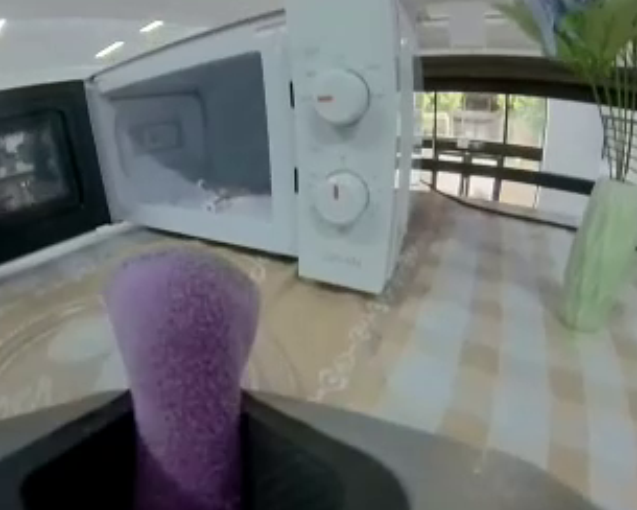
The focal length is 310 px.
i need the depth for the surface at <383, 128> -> 9.1 inches
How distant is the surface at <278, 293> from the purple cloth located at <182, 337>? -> 8.7 inches
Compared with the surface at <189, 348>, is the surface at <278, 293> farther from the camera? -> yes
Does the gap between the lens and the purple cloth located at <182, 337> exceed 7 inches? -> no
